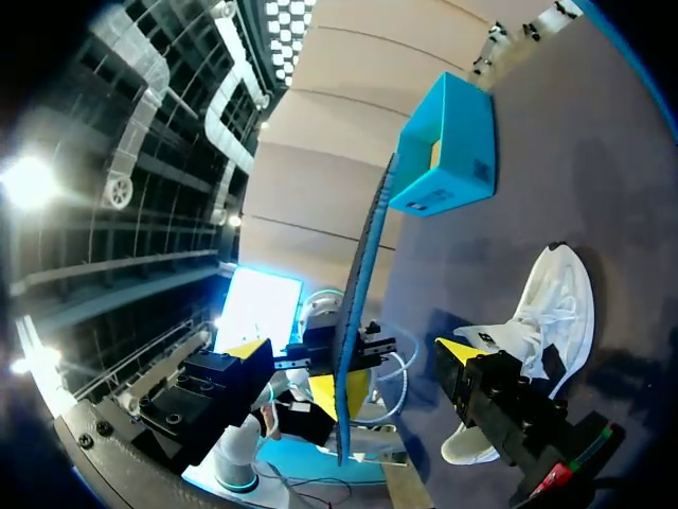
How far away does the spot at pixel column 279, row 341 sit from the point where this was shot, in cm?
172.7 centimeters
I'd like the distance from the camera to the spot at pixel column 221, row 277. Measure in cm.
650.2 centimeters
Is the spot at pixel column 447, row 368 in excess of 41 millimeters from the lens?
yes
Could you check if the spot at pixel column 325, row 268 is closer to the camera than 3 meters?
yes
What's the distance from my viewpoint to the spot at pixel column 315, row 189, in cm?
178.8 centimeters
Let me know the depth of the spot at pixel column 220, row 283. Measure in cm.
645.7 centimeters
